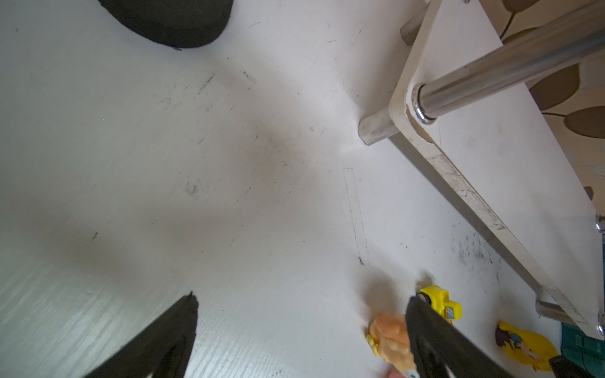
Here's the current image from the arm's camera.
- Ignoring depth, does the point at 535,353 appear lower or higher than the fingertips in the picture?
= lower
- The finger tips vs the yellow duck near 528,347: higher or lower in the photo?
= higher
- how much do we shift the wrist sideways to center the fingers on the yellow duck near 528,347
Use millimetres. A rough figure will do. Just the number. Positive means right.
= 308
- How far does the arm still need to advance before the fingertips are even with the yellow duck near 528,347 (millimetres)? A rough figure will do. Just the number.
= 101
